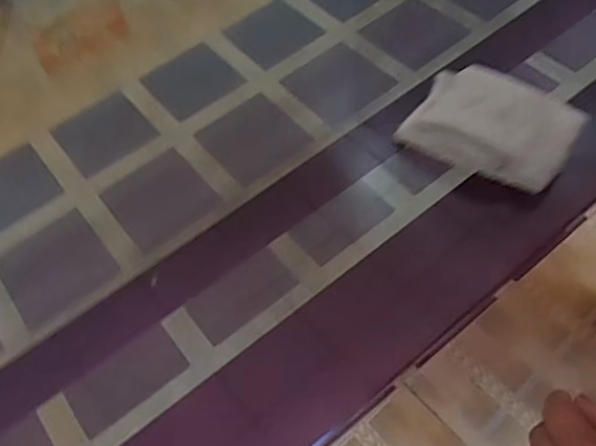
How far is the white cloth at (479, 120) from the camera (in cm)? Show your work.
Edge pixels: (426, 97), (567, 159)
Real size ≈ 10.7 cm
Size in the image = sqrt((567 - 426)^2 + (159 - 97)^2) = 154 px
Focal length ≈ 600 px
Depth = focal length * real size / size in the image = 600 * 10.7 / 154 = 41.7 cm
